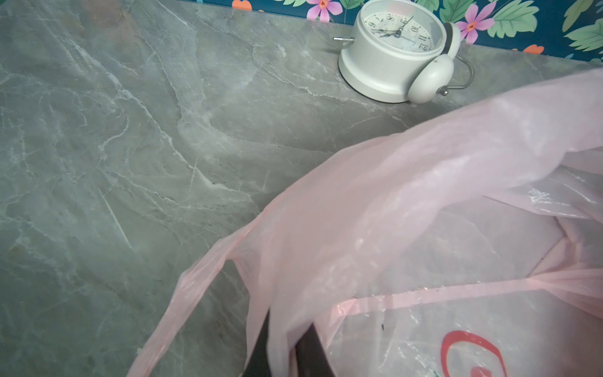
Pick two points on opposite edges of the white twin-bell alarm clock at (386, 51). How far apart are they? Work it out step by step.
Physical size ≈ 13.1 cm
Edge pixels: (341, 51), (457, 51)
Size in pixels = 457 - 341 = 116 px
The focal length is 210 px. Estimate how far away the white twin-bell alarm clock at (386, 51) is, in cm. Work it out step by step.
Distance = focal length · physical size / size in pixels = 210 · 13.1 / 116 = 23.7 cm
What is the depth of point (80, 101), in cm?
22.3
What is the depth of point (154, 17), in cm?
29.1
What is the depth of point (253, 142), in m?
0.220
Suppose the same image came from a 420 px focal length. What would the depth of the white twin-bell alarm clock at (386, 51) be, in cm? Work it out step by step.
Distance = focal length · physical size / size in pixels = 420 · 13.1 / 116 = 47.4 cm
